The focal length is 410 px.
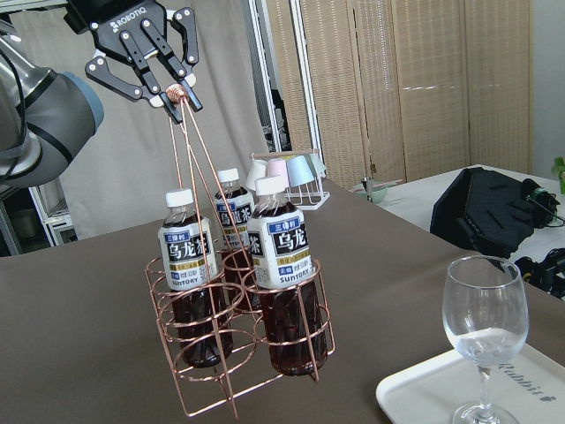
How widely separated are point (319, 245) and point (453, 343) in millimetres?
606

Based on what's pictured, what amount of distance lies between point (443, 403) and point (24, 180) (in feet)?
1.845

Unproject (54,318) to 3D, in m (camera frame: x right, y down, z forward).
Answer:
(-0.500, 0.235, 0.889)

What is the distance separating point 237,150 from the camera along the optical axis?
81.53 inches

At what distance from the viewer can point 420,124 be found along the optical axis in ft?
7.520

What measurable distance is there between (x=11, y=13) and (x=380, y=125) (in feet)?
5.751

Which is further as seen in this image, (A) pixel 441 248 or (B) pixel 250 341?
(A) pixel 441 248

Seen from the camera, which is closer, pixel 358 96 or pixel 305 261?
pixel 305 261

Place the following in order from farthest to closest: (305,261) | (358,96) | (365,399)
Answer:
1. (358,96)
2. (365,399)
3. (305,261)

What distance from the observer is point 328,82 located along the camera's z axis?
1.940m

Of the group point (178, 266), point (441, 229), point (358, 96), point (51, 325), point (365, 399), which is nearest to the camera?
point (178, 266)

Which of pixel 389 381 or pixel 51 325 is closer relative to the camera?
pixel 389 381

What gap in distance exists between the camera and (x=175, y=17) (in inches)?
19.04

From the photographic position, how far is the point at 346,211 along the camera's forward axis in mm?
1194

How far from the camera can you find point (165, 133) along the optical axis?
199.2 cm

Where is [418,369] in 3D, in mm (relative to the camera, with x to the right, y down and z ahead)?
(179, 212, 543)

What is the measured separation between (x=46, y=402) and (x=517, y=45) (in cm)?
261.8

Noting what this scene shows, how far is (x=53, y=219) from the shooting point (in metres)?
1.956

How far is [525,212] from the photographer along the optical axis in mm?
946

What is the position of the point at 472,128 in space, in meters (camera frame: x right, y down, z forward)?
(1.088, -0.473, 2.348)

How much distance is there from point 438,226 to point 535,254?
240 millimetres

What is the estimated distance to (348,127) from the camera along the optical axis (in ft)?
6.568

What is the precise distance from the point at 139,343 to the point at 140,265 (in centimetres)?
38.1
